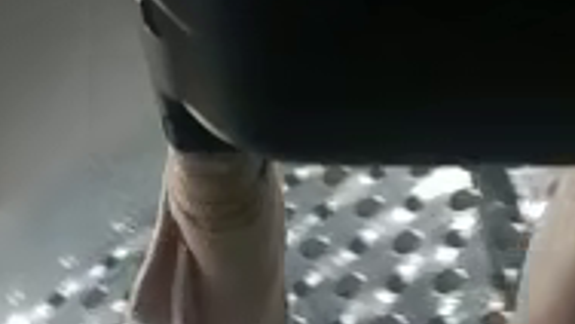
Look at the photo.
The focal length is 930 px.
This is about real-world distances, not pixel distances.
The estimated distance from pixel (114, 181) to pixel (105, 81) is 139.4 centimetres.
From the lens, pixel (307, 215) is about 27.5 centimetres away.
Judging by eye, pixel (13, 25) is 196.1 centimetres from the camera.
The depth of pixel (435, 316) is 23.2 centimetres.
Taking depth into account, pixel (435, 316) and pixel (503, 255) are 2.4 centimetres apart.
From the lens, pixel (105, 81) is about 168.5 centimetres away.
